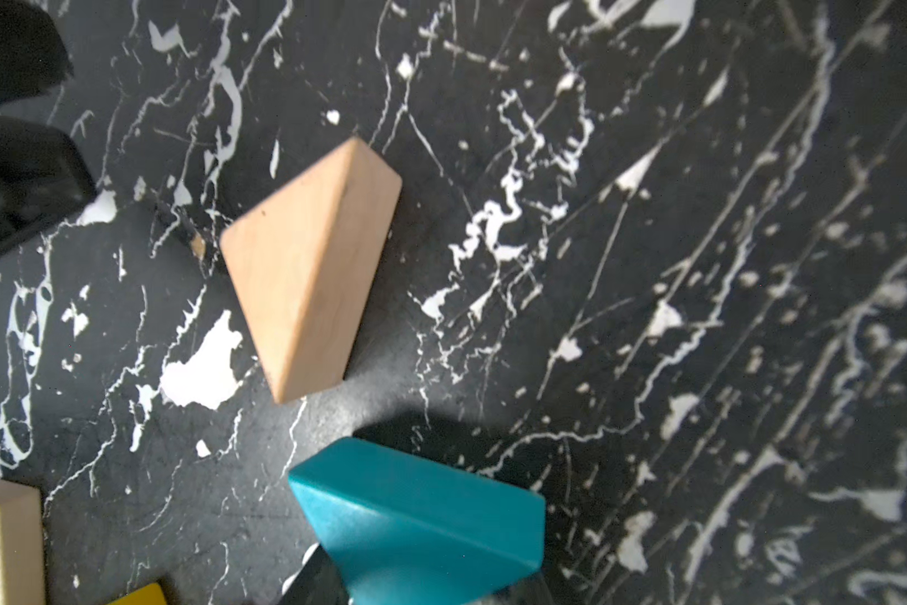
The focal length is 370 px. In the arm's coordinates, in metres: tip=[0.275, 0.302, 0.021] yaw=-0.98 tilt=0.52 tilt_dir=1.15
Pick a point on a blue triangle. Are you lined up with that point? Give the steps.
Blue triangle: pixel (430, 534)
Going straight down, the gripper lands at: (433, 549)
Error right in the image ~ 0.004 m
Error up in the image ~ 0.014 m
Image right, in the arm's axes = (cos(yaw), sin(yaw)) = (cos(-0.98), sin(-0.98)) = (0.557, -0.830)
Image up, in the arm's axes = (-sin(yaw), cos(yaw)) = (0.830, 0.557)
Move = error right * image right + error up * image up = 0.004 * (0.557, -0.830) + 0.014 * (0.830, 0.557) = (0.014, 0.004) m
Goal = tip + move = (0.275, 0.302) + (0.014, 0.004) = (0.289, 0.306) m
Distance to move = sqrt(0.014**2 + 0.004**2) = 0.015 m
Lined up (within 0.02 m)? 0.015 < 0.02, so yes
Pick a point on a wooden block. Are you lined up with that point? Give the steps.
Wooden block: pixel (300, 250)
Going straight down, the gripper lands at: (433, 549)
Error right in the image ~ -0.025 m
Error up in the image ~ 0.069 m
Image right, in the arm's axes = (cos(yaw), sin(yaw)) = (cos(-0.98), sin(-0.98)) = (0.557, -0.830)
Image up, in the arm's axes = (-sin(yaw), cos(yaw)) = (0.830, 0.557)
Move = error right * image right + error up * image up = -0.025 * (0.557, -0.830) + 0.069 * (0.830, 0.557) = (0.043, 0.059) m
Goal = tip + move = (0.275, 0.302) + (0.043, 0.059) = (0.318, 0.361) m
Distance to move = sqrt(0.043**2 + 0.059**2) = 0.073 m
Lined up (within 0.02 m)? 0.073 >= 0.02, so no
